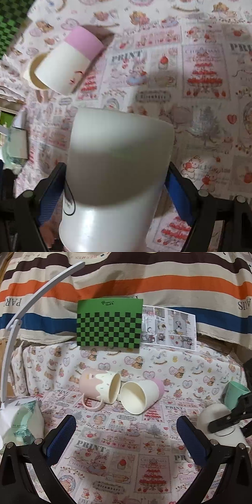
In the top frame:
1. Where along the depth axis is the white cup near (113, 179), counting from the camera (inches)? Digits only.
3.1
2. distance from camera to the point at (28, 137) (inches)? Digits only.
13.1
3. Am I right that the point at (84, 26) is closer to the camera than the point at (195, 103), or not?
no
